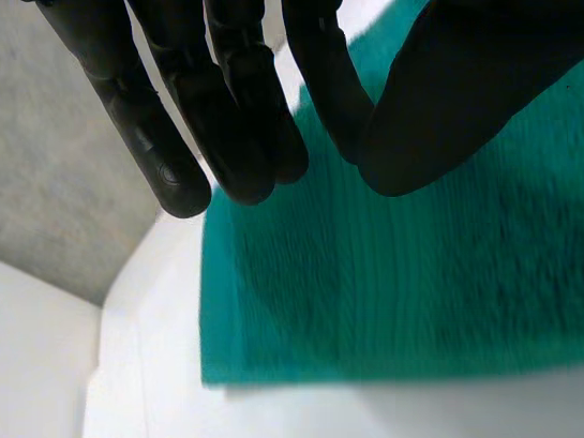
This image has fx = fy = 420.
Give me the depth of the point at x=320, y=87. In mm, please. 145
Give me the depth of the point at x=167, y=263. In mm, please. 383
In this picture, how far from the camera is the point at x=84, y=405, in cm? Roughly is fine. 34
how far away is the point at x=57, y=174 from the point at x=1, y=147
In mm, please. 59
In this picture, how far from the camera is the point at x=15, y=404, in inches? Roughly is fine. 12
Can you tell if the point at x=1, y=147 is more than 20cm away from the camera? Yes
